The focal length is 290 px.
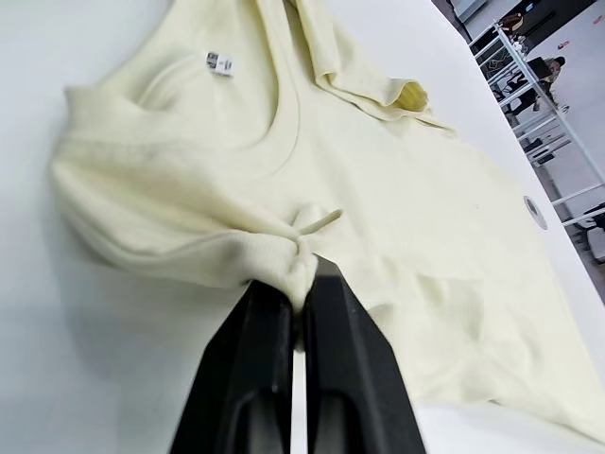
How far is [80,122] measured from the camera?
0.106 metres

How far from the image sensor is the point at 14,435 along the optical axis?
2.83 inches

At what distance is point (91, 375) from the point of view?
0.287 ft

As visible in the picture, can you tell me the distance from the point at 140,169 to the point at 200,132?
39mm

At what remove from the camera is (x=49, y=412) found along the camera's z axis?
0.078 m

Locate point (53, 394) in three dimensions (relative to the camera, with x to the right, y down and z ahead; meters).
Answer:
(-0.071, 0.043, 0.081)

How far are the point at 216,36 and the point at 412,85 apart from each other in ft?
0.658

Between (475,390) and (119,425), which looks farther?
(475,390)

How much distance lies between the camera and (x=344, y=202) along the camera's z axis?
181 millimetres

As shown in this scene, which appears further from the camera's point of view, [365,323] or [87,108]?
[87,108]

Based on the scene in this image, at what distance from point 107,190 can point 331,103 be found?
0.588ft

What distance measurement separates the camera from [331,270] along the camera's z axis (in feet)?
0.247

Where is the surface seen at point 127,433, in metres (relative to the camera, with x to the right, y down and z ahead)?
(-0.053, 0.058, 0.087)

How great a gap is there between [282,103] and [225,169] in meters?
0.084

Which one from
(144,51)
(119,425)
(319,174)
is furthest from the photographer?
(319,174)

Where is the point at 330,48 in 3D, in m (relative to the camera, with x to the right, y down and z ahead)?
(0.023, -0.154, 0.228)

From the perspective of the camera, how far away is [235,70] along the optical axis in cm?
17.0

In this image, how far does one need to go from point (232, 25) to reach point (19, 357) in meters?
0.199

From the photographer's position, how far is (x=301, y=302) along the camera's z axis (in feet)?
0.226

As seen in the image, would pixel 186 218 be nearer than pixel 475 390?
Yes

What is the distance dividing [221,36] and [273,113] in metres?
0.053

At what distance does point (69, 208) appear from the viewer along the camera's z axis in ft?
0.314

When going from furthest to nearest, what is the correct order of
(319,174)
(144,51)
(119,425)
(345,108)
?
(345,108) > (319,174) > (144,51) > (119,425)
